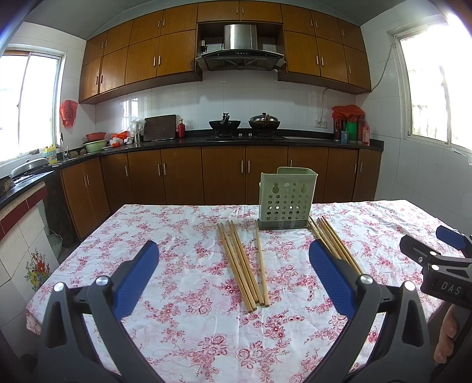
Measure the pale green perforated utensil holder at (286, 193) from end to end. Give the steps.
Physical size ≈ 14.8 cm
Edges: (286, 229), (289, 167)
Size in pixels = √((289 − 286)² + (229 − 167)²) = 62 px
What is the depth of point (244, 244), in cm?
36.2
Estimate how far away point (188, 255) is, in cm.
32.6
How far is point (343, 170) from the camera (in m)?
1.505
